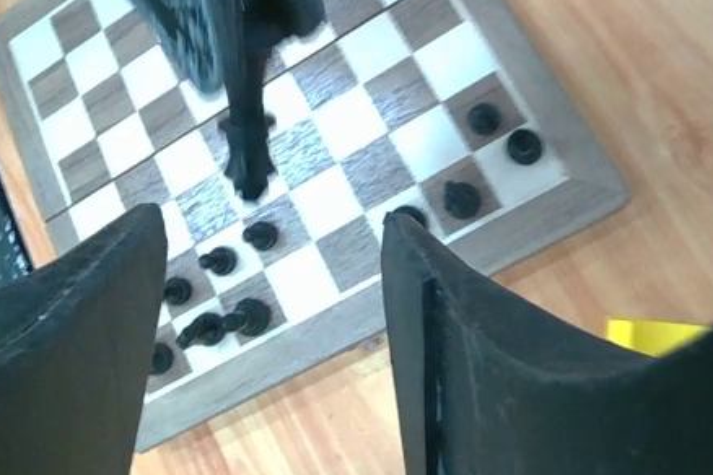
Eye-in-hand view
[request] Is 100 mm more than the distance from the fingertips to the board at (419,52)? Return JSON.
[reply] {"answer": false}
